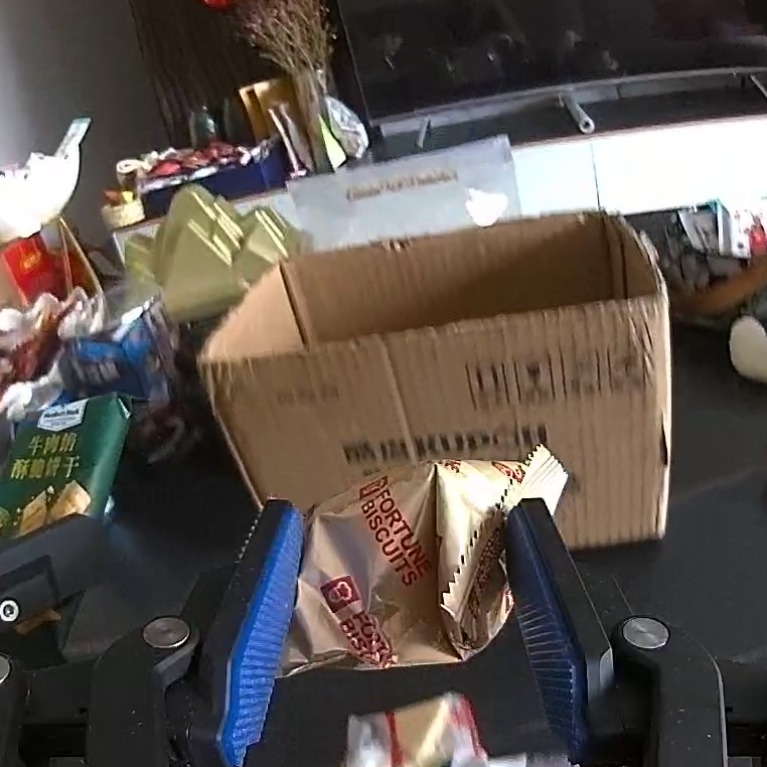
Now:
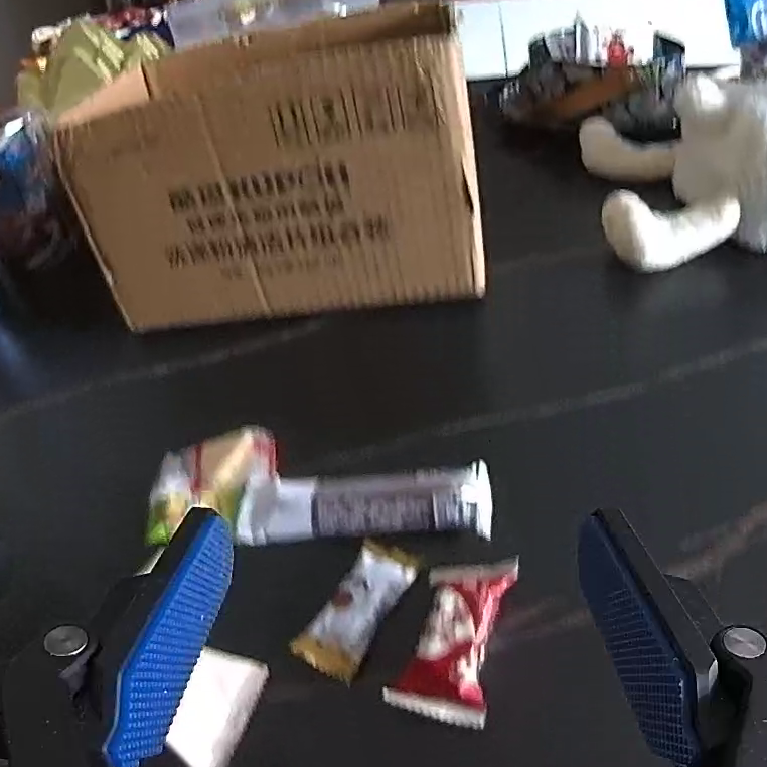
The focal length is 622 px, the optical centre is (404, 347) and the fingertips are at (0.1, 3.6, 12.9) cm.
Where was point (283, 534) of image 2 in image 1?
out of view
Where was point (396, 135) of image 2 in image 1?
[601, 398]
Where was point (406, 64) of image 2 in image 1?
[619, 327]
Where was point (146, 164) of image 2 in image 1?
[320, 414]
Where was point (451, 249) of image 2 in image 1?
[640, 498]
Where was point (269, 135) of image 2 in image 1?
[465, 396]
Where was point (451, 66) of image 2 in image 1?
[662, 327]
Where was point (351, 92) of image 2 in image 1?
[559, 356]
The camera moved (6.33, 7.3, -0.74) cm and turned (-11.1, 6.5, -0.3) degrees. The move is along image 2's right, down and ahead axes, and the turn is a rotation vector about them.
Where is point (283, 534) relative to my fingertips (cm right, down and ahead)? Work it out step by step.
Match in image 1: out of view, so can't triangulate
Depth: about 25.2 cm
Right of the camera: about -5.1 cm
Down from the camera: about 8.0 cm
From the fingertips = (right, down, depth) - fingertips = (-5.1, 8.0, 25.2) - (0.1, 3.6, 12.9) = (-5.2, 4.4, 12.3) cm
Would closing now pinch that exact spot? no
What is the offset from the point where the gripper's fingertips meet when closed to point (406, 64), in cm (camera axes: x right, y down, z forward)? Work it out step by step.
Match in image 1: (619, 327)
Lens distortion: too large to triangulate
Depth: about 26.8 cm
Right of the camera: about 0.1 cm
Down from the camera: about -13.1 cm
From the fingertips = (right, down, depth) - fingertips = (0.1, -13.1, 26.8) - (0.1, 3.6, 12.9) = (0.0, -16.7, 13.9) cm
Would closing now pinch that exact spot? no
